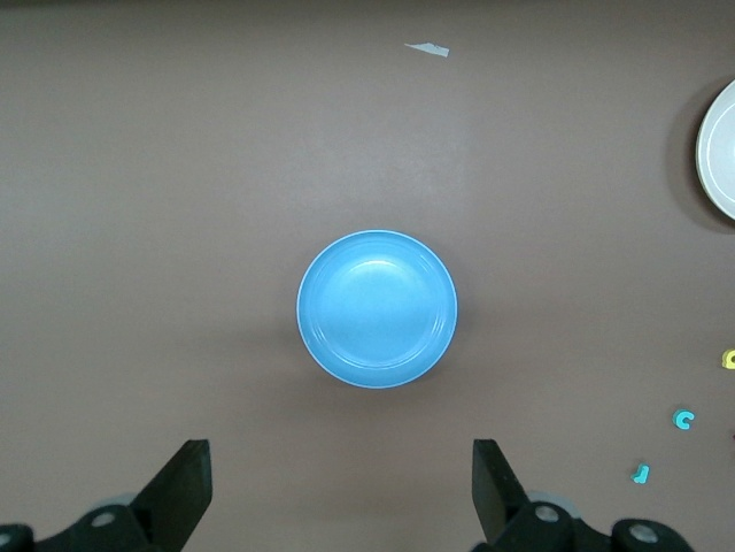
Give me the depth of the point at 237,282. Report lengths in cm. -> 56.8
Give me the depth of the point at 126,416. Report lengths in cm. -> 58.5
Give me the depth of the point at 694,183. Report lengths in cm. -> 55.7
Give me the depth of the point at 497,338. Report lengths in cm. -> 57.6
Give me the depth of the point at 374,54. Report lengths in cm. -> 53.9
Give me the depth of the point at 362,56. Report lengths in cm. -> 54.0
